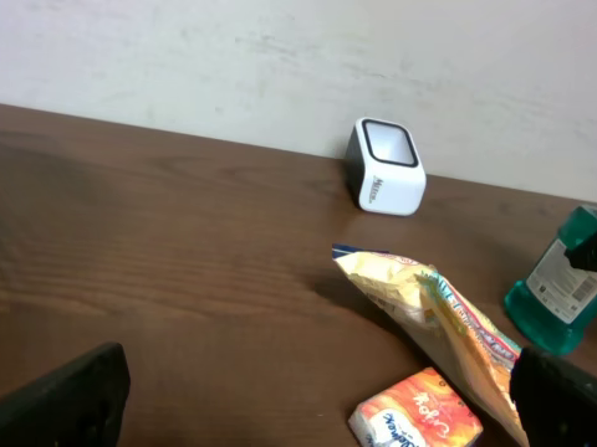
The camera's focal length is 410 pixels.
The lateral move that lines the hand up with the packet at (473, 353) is 4.2 inches to the right.
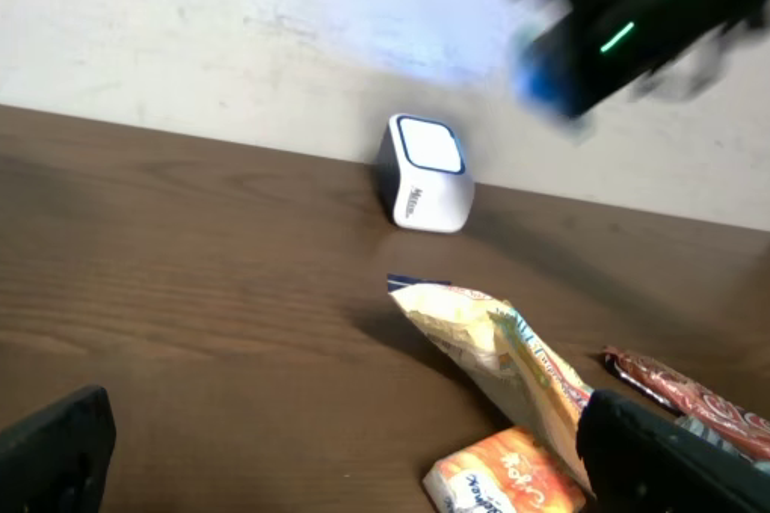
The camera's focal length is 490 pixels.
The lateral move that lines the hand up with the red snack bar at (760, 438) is 12.2 inches to the right.
